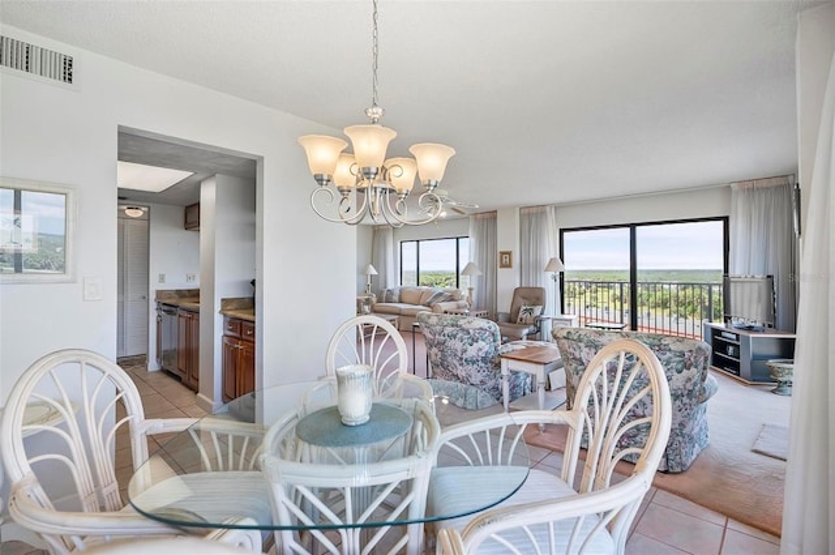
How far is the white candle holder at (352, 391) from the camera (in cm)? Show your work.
Endpoints: (353, 364), (356, 426)
Physical size ≈ 22.2 cm
Apparent size = √((356 − 353)² + (426 − 364)²) = 62 px
Focal length ≈ 380 px
Depth = focal length × physical size ÷ apparent size = 380 × 22.2 ÷ 62 = 136.1 cm
